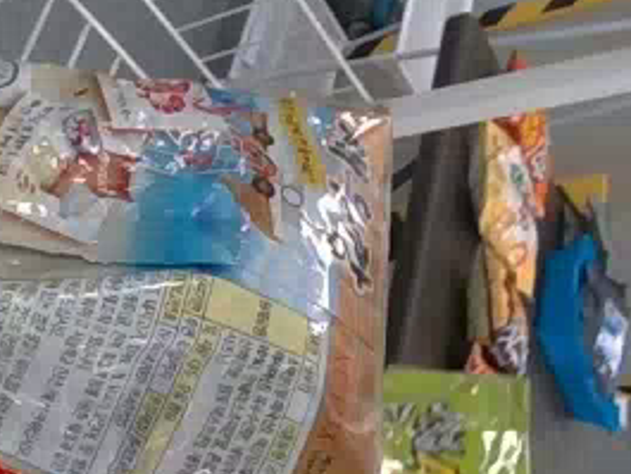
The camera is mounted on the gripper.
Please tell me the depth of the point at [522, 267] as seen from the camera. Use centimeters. Around 144.2 cm
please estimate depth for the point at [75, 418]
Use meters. Around 0.186 m
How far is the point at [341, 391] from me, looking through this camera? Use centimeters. Around 21.3 cm
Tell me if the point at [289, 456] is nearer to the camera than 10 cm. No
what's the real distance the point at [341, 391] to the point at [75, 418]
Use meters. Around 0.061 m
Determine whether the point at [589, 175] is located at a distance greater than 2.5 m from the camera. No
